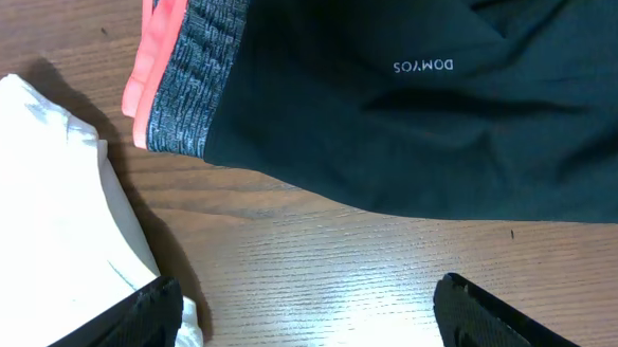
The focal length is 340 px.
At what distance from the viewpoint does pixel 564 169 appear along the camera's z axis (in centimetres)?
22.3

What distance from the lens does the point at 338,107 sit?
0.232m

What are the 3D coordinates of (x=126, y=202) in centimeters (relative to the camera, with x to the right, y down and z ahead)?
(-12.9, 2.1, 24.2)

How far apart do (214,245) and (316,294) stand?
81mm

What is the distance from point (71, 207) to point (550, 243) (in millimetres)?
315

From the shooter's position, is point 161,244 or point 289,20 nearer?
point 289,20

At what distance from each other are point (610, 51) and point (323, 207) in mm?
213

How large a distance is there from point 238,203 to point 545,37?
0.233 meters

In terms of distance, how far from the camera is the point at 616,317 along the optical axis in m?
0.232

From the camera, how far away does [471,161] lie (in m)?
0.228

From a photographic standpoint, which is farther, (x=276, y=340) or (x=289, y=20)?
(x=276, y=340)

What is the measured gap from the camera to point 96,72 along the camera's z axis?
24.5cm

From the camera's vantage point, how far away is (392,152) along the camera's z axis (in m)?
0.231

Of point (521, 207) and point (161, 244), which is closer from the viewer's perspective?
point (521, 207)

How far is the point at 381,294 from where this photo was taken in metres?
0.242

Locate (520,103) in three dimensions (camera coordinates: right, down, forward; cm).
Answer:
(14.2, -4.7, 22.9)

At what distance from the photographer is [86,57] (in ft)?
0.803

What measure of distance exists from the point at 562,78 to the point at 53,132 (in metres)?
0.333

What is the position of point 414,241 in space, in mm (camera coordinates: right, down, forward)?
(73, 47, 238)

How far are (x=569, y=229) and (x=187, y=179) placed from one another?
266 millimetres

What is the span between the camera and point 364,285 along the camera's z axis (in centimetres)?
24.2
